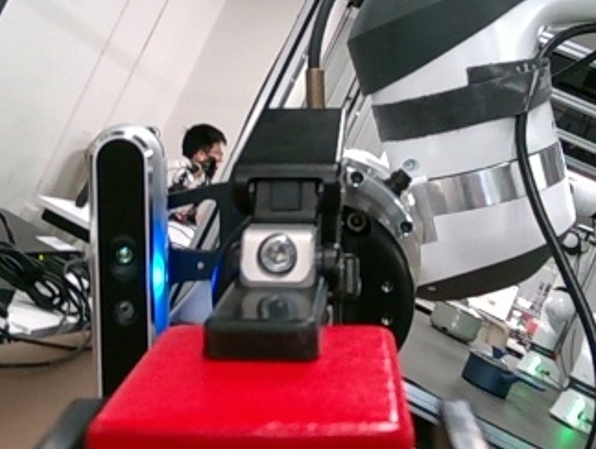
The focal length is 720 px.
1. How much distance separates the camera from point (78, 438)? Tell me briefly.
It's roughly 142 millimetres from the lens.
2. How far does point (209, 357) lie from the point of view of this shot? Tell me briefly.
Close to 151 millimetres.
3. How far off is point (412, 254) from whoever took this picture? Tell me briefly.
I'd estimate 353 millimetres.
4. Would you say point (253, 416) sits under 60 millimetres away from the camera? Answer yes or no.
no
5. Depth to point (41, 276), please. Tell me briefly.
Looks like 1131 millimetres.
